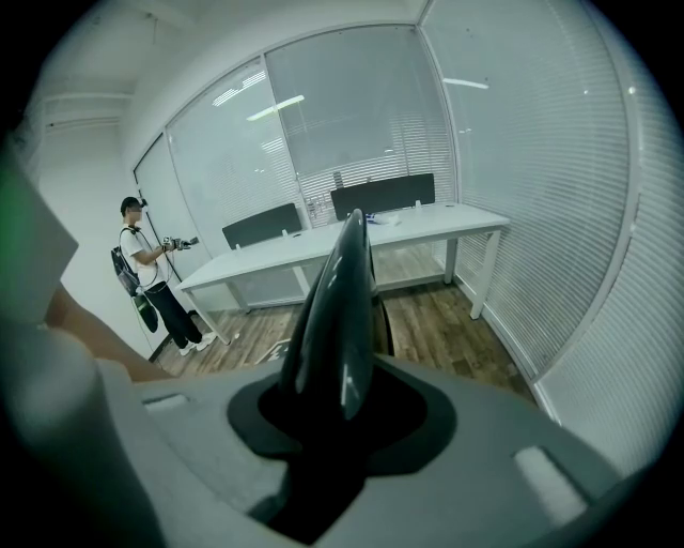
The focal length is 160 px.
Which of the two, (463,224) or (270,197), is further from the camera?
(270,197)

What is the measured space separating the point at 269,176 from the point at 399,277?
1.479 metres

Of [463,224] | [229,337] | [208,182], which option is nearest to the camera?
[463,224]

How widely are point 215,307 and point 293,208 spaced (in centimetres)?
189.2

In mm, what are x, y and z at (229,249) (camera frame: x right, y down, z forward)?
(-1184, -260, 1435)

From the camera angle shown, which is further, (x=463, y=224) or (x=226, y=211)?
(x=226, y=211)

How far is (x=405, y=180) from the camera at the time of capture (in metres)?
1.053

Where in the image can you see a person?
[151,279]

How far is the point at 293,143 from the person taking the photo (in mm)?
983

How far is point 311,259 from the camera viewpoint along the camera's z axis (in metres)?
0.805

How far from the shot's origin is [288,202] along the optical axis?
1.210 meters

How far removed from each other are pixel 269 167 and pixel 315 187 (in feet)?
1.362

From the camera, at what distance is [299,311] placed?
1614 mm

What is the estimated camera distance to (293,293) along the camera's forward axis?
169.1 cm

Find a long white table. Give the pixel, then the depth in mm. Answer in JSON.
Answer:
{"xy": [406, 227], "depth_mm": 807}

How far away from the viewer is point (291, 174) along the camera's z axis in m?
1.100

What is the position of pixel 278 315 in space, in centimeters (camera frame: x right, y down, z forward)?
(-71.7, 42.9, 163.9)

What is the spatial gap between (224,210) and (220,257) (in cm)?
45.8

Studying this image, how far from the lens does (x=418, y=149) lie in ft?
3.157
